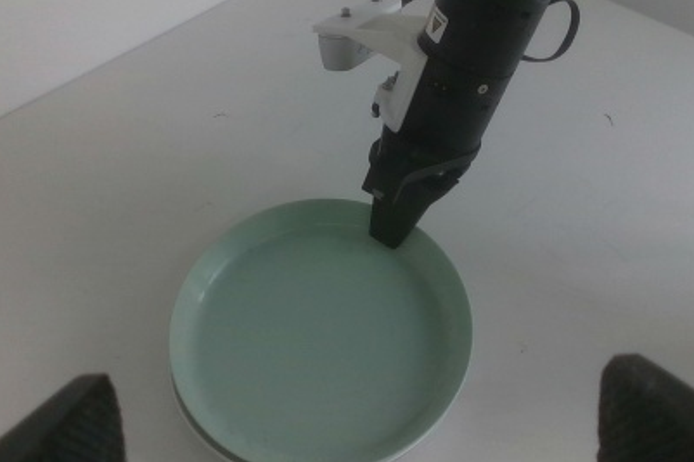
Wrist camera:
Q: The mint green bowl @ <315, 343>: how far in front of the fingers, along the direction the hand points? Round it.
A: 35 cm.
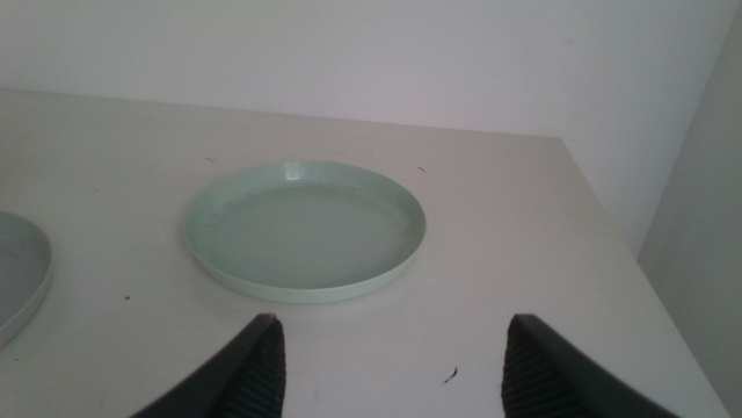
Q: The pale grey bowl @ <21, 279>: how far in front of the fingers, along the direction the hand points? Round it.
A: 21 cm.
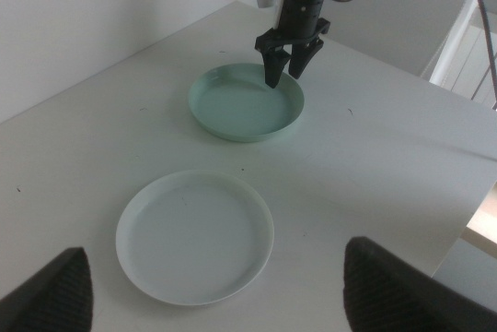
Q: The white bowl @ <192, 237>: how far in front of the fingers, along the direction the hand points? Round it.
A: 35 cm.
